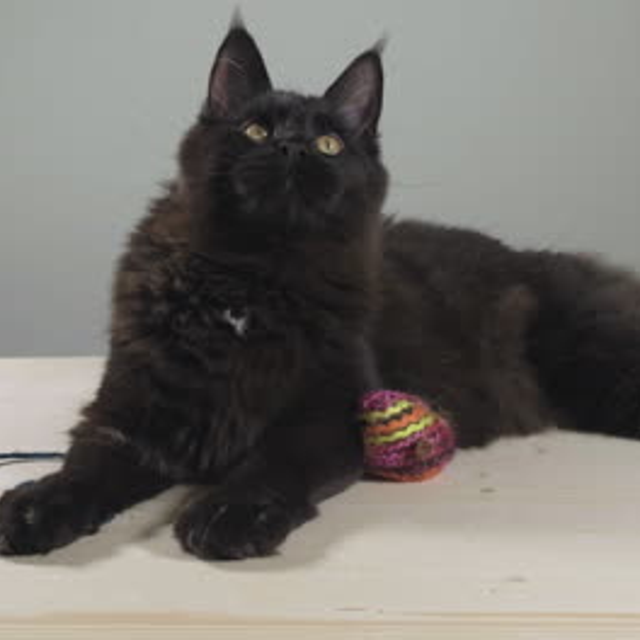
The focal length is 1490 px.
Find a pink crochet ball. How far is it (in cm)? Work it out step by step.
Position in the image: (403, 437)
Opposite edges: (362, 401), (442, 469)
Span in the image = √((442 − 362)² + (469 − 401)²) = 105 px
Actual span ≈ 5.8 cm
Distance from the camera = focal length × actual span / span in the image = 1490 × 5.8 / 105 = 82.3 cm
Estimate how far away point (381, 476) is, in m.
0.850
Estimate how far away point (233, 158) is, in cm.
83.5
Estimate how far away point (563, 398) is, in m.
0.978
